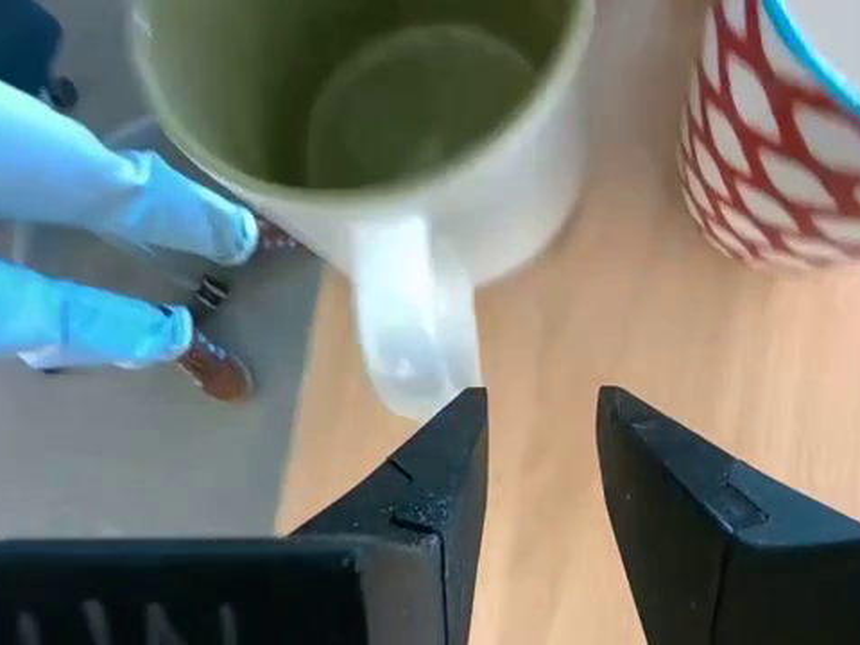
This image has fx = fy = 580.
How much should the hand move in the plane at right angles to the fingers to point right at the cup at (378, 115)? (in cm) 5.0 to the left; 5.3 up
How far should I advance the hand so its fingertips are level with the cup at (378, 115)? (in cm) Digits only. 10.4
